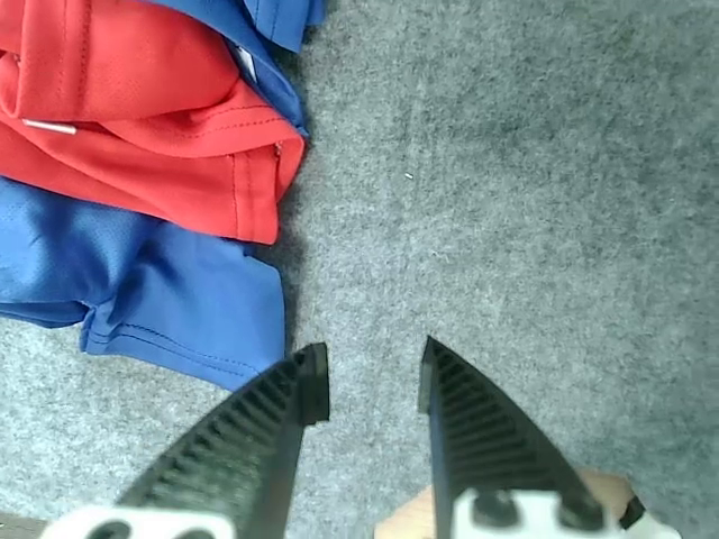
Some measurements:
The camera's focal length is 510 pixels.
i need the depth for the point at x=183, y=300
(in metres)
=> 0.240 m
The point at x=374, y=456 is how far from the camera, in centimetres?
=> 25.7 cm
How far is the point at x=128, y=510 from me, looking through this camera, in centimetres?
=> 7.5 cm
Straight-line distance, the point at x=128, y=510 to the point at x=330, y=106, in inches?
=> 7.0 in
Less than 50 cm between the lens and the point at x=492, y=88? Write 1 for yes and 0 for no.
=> 1
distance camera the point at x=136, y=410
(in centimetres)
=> 26.5 cm
